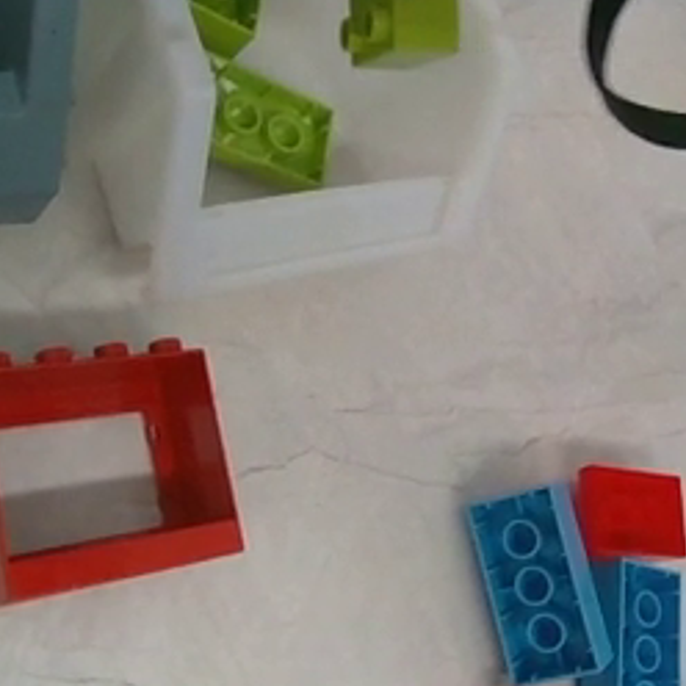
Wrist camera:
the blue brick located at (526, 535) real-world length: 6.3 centimeters.
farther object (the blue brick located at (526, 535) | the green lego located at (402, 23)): The blue brick.
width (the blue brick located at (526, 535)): 3.4 centimeters.
